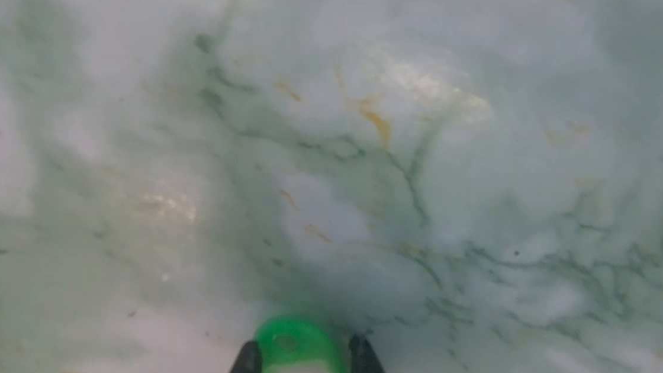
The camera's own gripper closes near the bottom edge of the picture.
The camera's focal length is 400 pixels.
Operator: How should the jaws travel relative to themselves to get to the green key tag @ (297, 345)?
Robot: 0.0 centimetres to the right / 0.0 centimetres up / 0.5 centimetres forward
